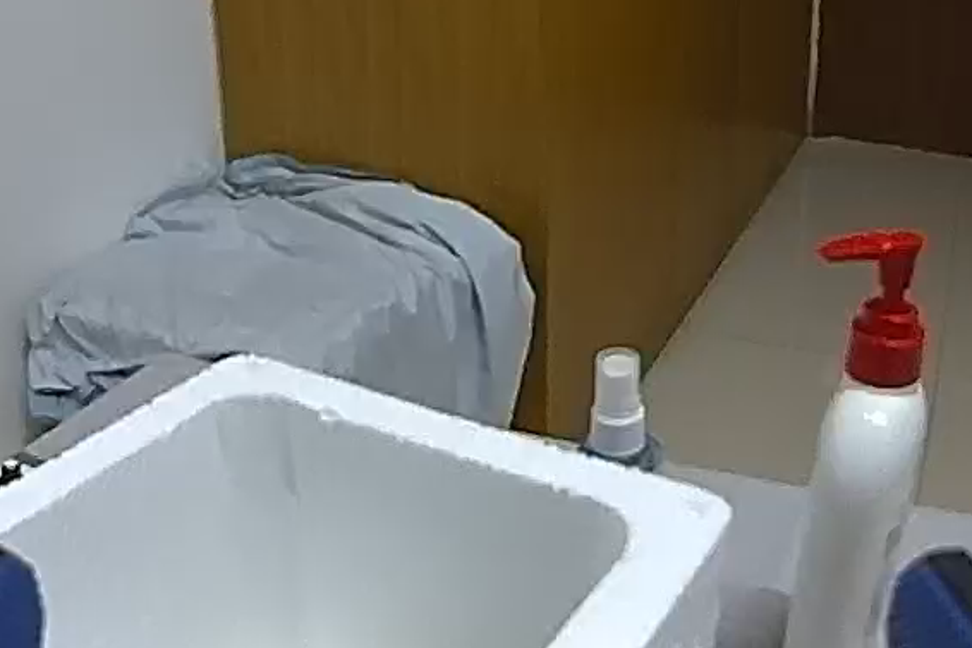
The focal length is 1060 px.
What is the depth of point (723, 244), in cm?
268.8
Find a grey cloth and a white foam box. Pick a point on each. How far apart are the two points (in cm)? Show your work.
Grey cloth: pixel (351, 275), depth ≈ 139.4 cm
White foam box: pixel (265, 525), depth ≈ 34.6 cm
Difference across the image ≈ 10.3 cm
Depth difference = 139.4 - 34.6 = 104.8 cm
Straight-line distance = √(difference across the image² + depth difference²) = √(10.3² + 104.8²) = 105.3 cm
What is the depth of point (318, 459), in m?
0.332
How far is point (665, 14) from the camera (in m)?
1.947
